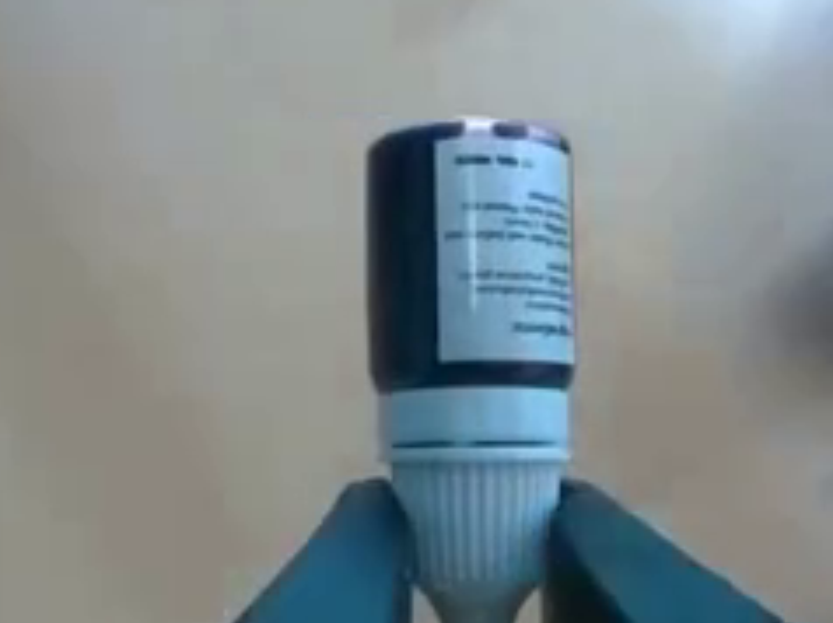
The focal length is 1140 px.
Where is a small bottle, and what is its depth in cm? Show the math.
Location: (474, 355)
Opposite edges: (379, 395), (568, 395)
Span in the image = 568 - 379 = 189 px
True span: about 1.6 cm
Distance from the camera = focal length * true span / span in the image = 1140 * 1.6 / 189 = 9.7 cm
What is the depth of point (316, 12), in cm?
30.2
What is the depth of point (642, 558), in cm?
8.7
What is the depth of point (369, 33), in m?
0.301
